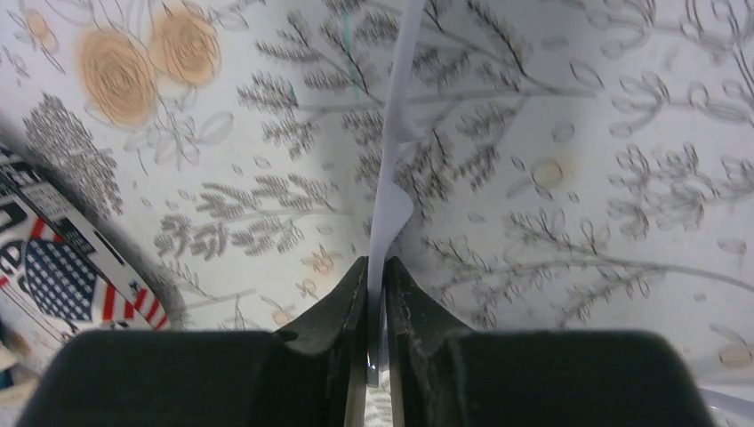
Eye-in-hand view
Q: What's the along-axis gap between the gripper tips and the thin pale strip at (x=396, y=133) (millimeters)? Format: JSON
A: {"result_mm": 26}
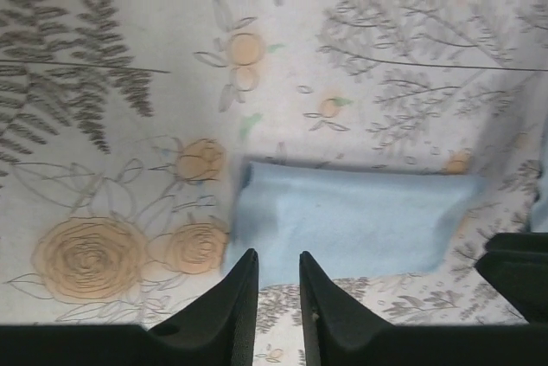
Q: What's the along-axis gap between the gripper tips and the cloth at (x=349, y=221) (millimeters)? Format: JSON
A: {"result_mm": 35}
